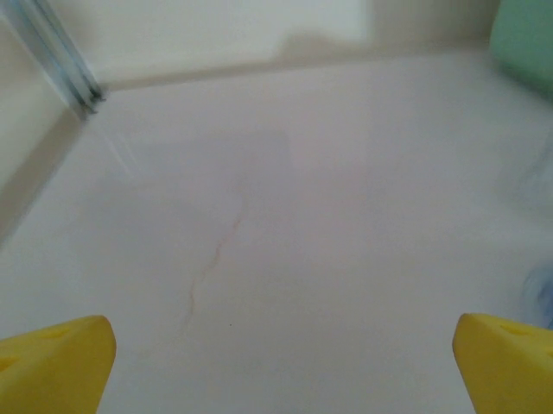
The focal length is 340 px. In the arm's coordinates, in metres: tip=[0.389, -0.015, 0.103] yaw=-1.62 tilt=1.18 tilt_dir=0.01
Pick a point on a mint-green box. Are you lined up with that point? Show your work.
Mint-green box: at (521, 42)
Spot straight below the gripper: (311, 411)
Gap right in the picture ~ 0.196 m
Gap up in the picture ~ 0.254 m
Picture right, in the arm's axes = (cos(yaw), sin(yaw)) = (cos(-1.62), sin(-1.62)) = (-0.049, -0.999)
Picture up, in the arm's axes = (-sin(yaw), cos(yaw)) = (0.999, -0.049)
Move = gap right * picture right + gap up * picture up = 0.196 * (-0.049, -0.999) + 0.254 * (0.999, -0.049) = (0.244, -0.208) m
Target = tip + move = (0.389, -0.015) + (0.244, -0.208) = (0.633, -0.223) m
Distance to move = sqrt(0.244**2 + (-0.208)**2) = 0.321 m
Lined up (within 0.02 m)? 0.321 >= 0.02, so no
